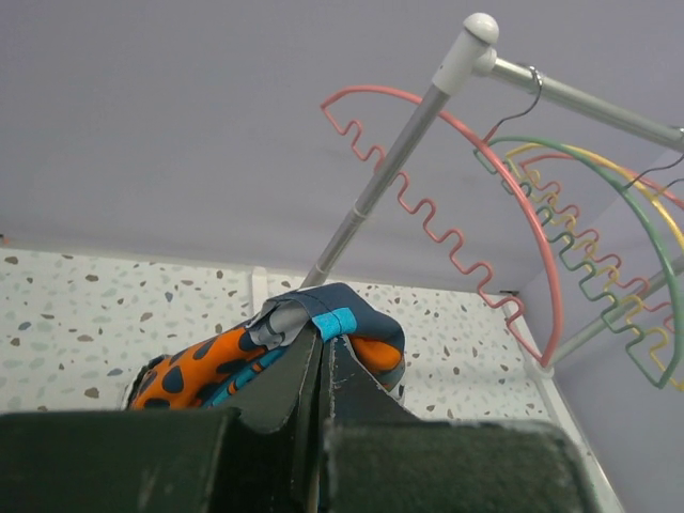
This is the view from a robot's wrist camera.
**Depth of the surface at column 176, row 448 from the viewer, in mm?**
32

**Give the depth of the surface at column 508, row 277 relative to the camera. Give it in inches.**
41.4

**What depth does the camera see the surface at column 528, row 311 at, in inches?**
42.3

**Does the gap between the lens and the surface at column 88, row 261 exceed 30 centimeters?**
yes

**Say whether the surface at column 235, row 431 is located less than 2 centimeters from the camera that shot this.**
no

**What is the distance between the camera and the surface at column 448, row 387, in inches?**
31.7

